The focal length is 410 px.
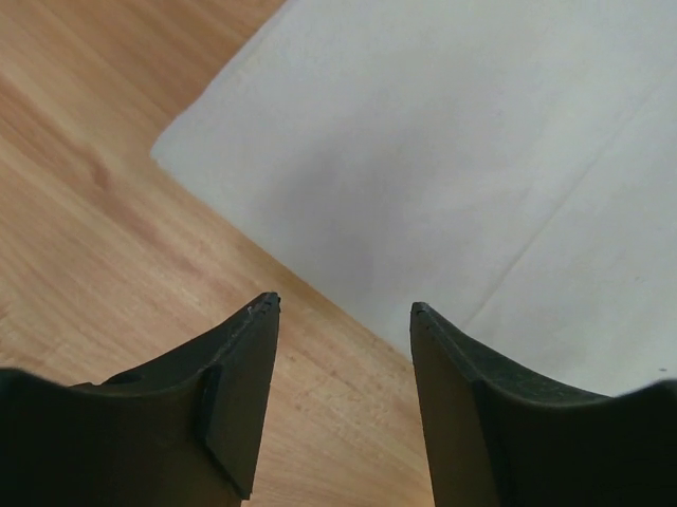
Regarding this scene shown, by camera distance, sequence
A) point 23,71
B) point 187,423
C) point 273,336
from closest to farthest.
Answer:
point 187,423 < point 273,336 < point 23,71

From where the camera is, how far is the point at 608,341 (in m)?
0.237

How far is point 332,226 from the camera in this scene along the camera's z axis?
0.681 ft

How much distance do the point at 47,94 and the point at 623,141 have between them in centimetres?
29.3

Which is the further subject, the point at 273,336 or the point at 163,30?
the point at 163,30

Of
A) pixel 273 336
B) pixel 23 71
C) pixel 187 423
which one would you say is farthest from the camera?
pixel 23 71

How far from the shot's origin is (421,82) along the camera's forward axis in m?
0.208

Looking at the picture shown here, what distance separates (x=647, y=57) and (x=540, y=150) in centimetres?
8.2

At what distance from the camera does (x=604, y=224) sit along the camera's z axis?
0.231 meters

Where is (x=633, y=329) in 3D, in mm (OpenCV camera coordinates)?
(168, 42, 238)

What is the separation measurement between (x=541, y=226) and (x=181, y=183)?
0.188 meters

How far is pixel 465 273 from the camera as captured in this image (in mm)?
221

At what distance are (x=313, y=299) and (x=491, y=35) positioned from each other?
0.164m

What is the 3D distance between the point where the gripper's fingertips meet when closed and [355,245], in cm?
6.6

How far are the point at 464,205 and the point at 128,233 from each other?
0.168m

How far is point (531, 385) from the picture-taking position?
7.6 cm

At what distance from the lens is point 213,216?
199mm

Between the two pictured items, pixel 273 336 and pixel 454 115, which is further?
pixel 454 115

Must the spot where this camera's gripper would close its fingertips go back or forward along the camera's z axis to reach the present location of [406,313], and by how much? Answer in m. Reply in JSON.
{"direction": "forward", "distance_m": 0.068}

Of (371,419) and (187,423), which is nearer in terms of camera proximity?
(187,423)

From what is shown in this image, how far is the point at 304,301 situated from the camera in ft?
0.686

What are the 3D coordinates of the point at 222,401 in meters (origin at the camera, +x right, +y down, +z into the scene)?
(-0.023, 0.028, 0.079)

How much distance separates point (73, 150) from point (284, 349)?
0.444ft

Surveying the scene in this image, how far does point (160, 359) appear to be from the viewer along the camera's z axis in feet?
0.285

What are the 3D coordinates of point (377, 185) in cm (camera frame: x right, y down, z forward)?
(1.6, -3.6, 20.9)

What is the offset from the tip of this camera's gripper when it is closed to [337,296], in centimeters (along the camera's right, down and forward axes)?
(-0.3, 0.1, 6.2)

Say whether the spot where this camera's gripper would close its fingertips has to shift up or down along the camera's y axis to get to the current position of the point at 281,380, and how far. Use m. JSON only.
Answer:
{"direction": "down", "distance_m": 0.045}
